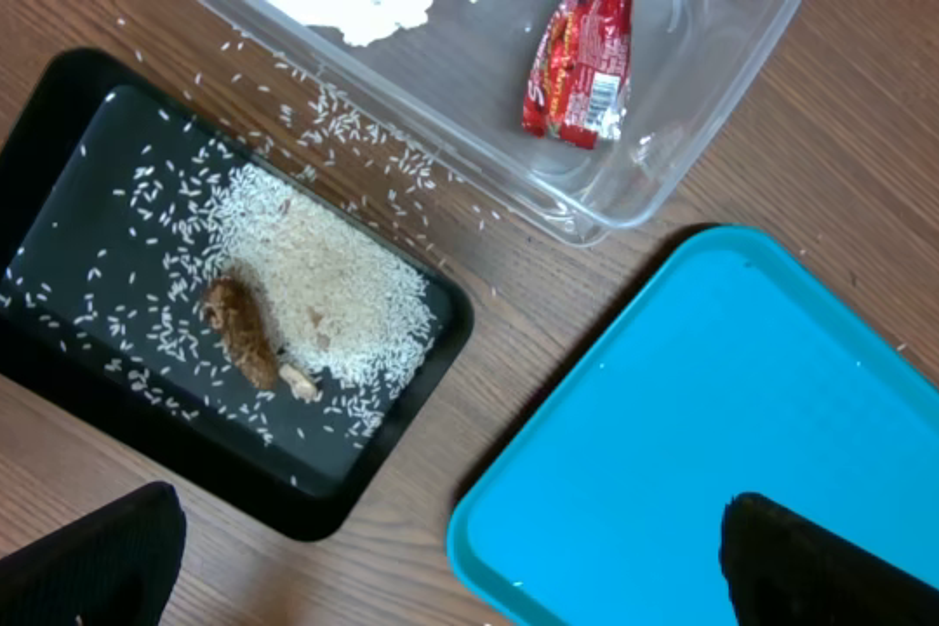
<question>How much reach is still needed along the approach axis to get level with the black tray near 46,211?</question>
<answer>0.261 m</answer>
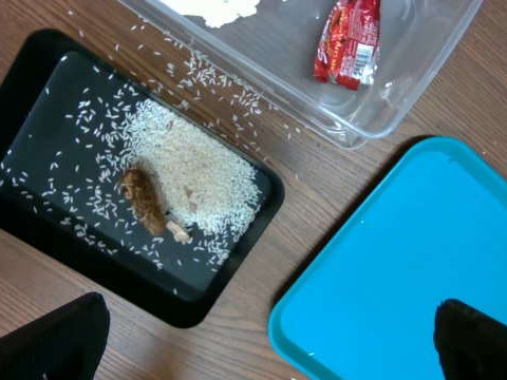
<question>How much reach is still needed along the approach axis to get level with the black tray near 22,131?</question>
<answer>0.260 m</answer>
